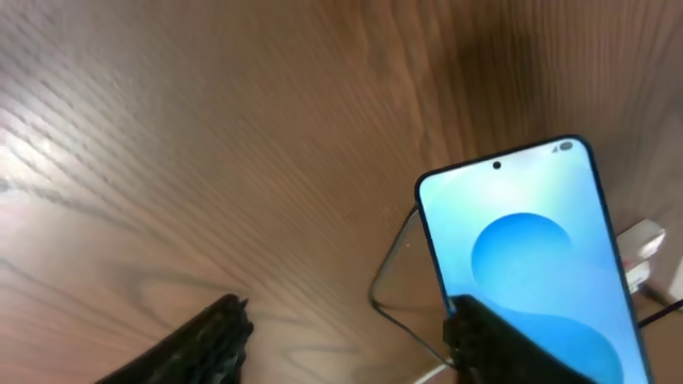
Question: How far is the phone at 513,208 from where the fingertips are?
Answer: Something like 3.7 in.

